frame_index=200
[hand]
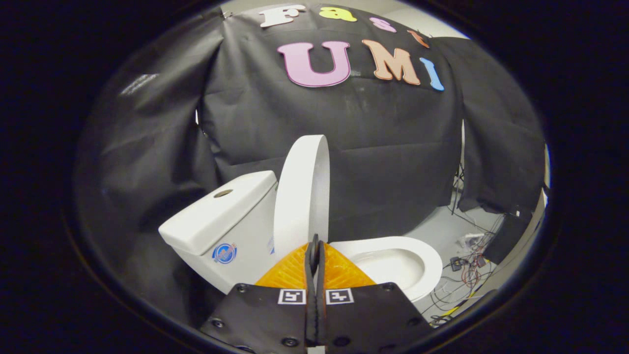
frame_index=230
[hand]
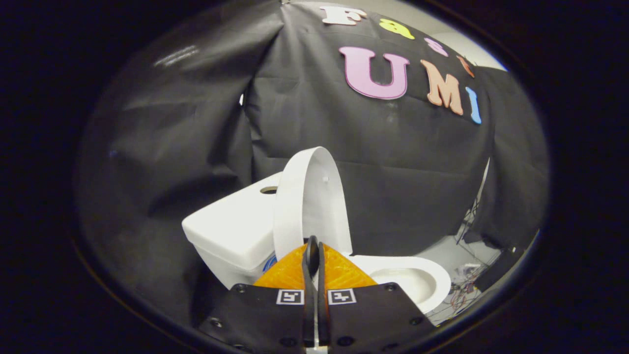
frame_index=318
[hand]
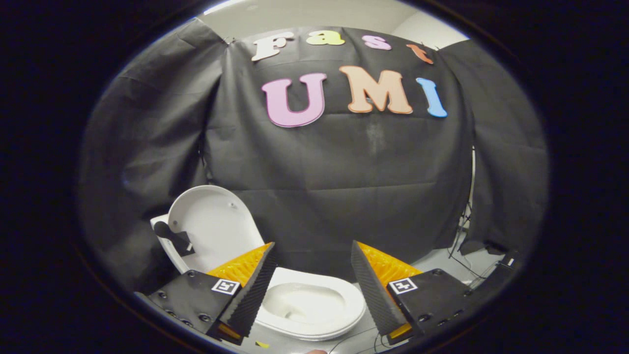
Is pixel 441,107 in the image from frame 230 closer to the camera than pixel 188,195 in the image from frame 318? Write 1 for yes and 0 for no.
0
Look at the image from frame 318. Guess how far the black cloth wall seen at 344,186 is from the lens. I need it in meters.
0.671
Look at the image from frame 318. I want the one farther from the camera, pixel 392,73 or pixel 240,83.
pixel 240,83
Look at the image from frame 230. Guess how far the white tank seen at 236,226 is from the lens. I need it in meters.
0.157
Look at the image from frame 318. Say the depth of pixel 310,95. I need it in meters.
0.607
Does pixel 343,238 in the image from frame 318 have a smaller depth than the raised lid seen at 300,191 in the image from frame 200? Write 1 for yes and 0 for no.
0
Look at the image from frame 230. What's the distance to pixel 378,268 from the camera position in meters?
0.402
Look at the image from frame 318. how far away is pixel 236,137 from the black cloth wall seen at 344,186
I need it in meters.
0.576
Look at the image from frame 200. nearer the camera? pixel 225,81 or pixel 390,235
pixel 225,81
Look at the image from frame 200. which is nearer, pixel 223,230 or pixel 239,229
pixel 223,230
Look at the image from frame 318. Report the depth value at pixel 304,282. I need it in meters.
0.419
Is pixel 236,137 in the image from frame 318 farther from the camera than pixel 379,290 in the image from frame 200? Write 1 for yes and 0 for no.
1
